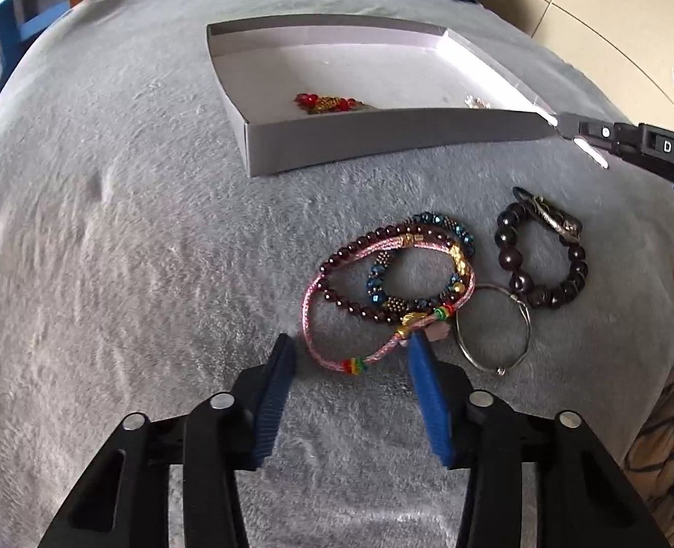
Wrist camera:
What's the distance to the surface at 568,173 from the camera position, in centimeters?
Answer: 23cm
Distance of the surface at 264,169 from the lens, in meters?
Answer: 0.15m
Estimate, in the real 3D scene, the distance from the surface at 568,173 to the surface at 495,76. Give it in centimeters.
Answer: 14cm
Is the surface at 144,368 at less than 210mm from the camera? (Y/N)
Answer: Y
